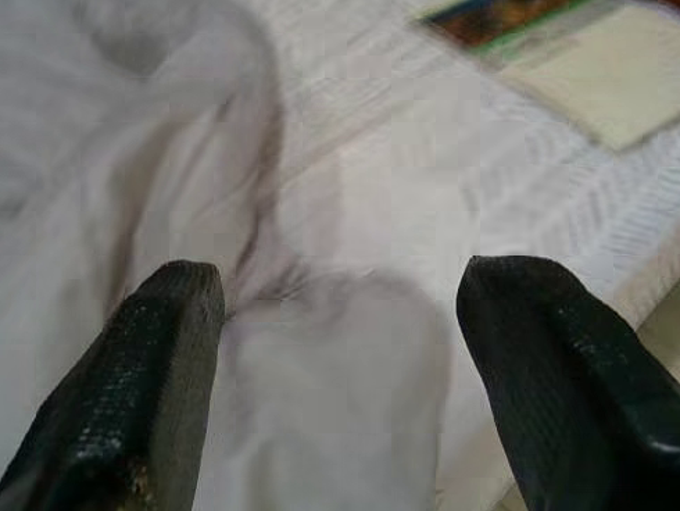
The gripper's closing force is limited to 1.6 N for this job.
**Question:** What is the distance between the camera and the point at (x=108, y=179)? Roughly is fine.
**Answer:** 324 mm

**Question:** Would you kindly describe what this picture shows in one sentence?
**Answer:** Two dark gripper fingers reach over rumpled whitish-grey fabric lying on a white textured surface, with a flat, partly cream-coloured item at the top right.

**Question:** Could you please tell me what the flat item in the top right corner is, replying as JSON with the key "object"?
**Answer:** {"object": "a flat rectangular item, cream with a dark multicoloured section and a green edge"}

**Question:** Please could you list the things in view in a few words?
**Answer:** Gripper fingers, rumpled pale fabric, white textured surface, flat rectangular item

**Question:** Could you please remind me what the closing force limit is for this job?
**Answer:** 1.6 N

